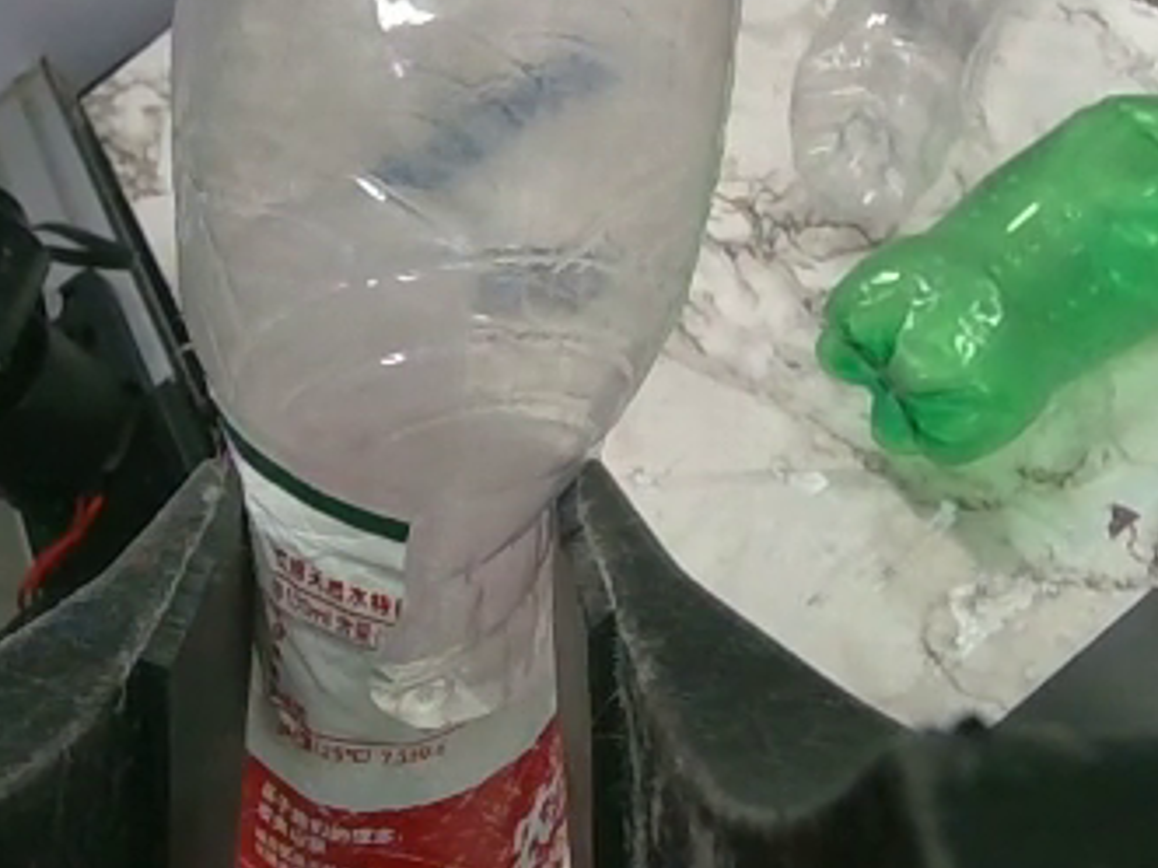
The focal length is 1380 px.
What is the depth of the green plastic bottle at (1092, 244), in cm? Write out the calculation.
True span ~ 5.8 cm
Opposite edges: (1026, 150), (1152, 331)
Apparent span = sqrt((1152 - 1026)**2 + (331 - 150)**2) = 221 px
Distance = focal length * true span / apparent span = 1380 * 5.8 / 221 = 36.2 cm
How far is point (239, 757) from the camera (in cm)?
10.7
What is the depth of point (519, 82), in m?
0.108
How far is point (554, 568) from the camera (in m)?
0.128
